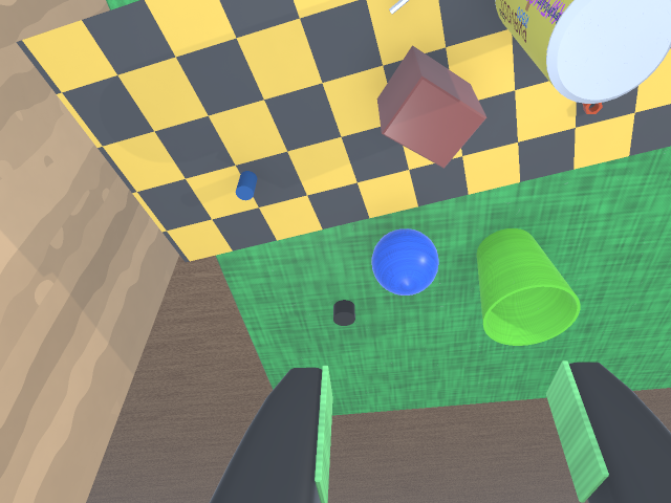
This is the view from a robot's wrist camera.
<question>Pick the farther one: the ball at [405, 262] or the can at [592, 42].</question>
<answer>ball</answer>
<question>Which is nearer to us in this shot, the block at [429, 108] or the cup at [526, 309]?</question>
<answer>block</answer>
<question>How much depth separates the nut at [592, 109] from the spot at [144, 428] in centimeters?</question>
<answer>205.9</answer>
